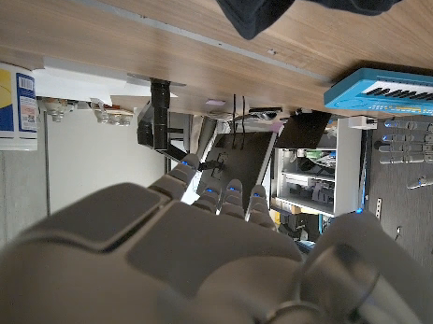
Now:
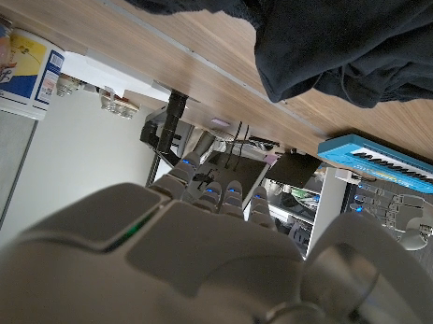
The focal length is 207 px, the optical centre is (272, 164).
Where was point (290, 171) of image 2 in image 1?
[300, 134]
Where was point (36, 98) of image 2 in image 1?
[21, 129]
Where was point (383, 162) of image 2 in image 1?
[404, 93]
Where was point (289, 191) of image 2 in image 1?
[304, 155]
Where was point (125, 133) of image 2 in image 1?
[129, 141]
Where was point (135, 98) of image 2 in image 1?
[125, 102]
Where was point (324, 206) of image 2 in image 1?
[342, 161]
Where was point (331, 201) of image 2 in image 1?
[349, 153]
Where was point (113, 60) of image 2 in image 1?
[74, 62]
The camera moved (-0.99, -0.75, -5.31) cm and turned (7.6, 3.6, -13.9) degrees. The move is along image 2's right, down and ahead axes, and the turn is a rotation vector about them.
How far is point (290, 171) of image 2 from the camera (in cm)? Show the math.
Match in image 1: (300, 134)
Lens distortion: small
Corrected for the turn = (300, 134) rotated by (-7.6, -3.6, 13.9) degrees = (290, 167)
Disparity in y = 167 - 171 = -4 px, too small to triangulate
Depth by eye ≈ 107.7 cm
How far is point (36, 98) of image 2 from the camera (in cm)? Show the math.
Match in image 1: (21, 129)
Lens distortion: small, but non-square pixels can throw off triangulation
Depth by eye ≈ 58.5 cm
